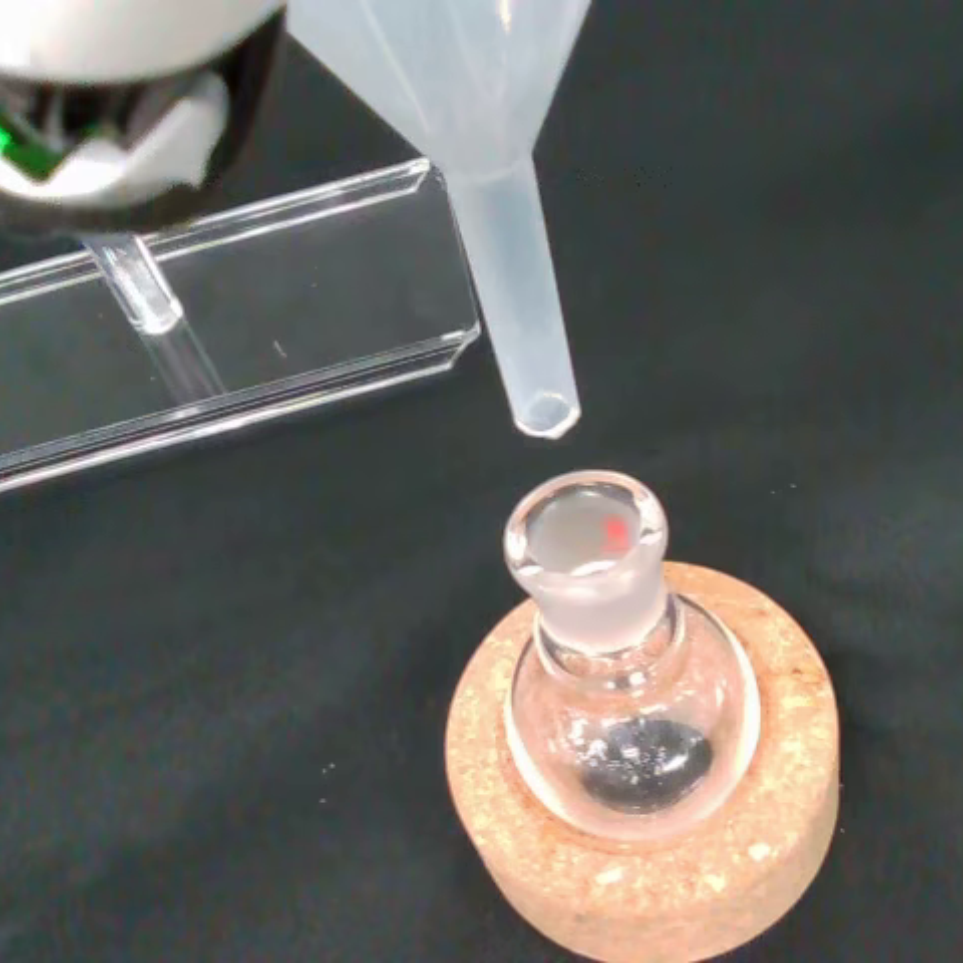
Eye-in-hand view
<question>Which side of the image would the black cloth seen at 179,663 move toward on its way to the small round-bottom flask, the left or the right?</question>
<answer>right</answer>
<question>Based on the photo, is the small round-bottom flask narrow enough to grip with fingers that open to 10 centimeters?</question>
<answer>yep</answer>
